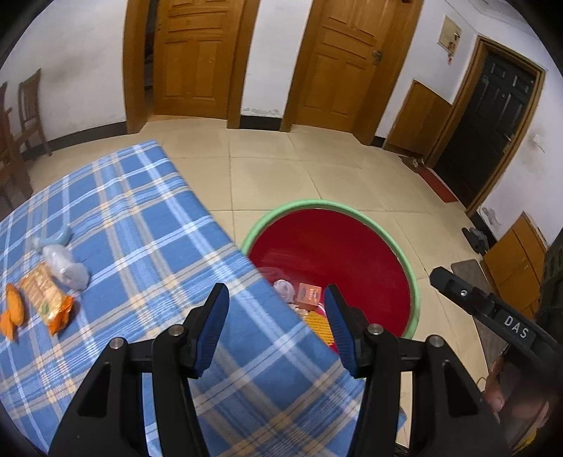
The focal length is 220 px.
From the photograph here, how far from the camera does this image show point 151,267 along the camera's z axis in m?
0.181

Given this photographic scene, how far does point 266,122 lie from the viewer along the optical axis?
1.653m

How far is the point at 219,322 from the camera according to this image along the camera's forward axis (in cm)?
9.8

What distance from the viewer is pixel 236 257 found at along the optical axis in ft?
0.687

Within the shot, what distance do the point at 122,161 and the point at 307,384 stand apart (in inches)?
15.67

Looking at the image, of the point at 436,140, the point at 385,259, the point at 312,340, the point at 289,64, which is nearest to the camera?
the point at 312,340

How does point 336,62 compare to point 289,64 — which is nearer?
point 289,64

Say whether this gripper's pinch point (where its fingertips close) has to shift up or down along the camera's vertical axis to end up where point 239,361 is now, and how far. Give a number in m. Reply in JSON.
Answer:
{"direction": "down", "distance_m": 0.066}

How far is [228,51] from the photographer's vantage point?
124.2 cm

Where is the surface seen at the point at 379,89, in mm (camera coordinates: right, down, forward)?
(976, -1391, 1596)

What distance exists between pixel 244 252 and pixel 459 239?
6.024ft

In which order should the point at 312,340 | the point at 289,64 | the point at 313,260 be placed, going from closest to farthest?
the point at 312,340 < the point at 313,260 < the point at 289,64

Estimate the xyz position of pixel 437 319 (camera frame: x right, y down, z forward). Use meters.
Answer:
(0.792, 0.437, 0.804)

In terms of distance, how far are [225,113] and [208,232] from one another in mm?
1868

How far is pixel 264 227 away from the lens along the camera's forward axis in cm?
28.4

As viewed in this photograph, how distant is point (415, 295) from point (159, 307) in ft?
0.961

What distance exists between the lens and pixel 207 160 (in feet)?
4.161

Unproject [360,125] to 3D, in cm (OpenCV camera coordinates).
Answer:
(86.3, -113.3, 197.8)

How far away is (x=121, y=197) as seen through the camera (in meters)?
0.230

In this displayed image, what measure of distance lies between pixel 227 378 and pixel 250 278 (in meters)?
0.094

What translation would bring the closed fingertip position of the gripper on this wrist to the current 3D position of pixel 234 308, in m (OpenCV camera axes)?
(-0.038, 0.030, 0.045)

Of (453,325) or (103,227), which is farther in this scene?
(453,325)

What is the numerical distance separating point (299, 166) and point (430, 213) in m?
1.128

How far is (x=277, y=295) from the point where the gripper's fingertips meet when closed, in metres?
0.065

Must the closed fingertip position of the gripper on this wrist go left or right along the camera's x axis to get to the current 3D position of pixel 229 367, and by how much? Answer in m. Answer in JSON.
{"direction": "left", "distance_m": 0.038}

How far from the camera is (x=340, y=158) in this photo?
1633 millimetres

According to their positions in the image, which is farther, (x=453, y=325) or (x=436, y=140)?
(x=436, y=140)
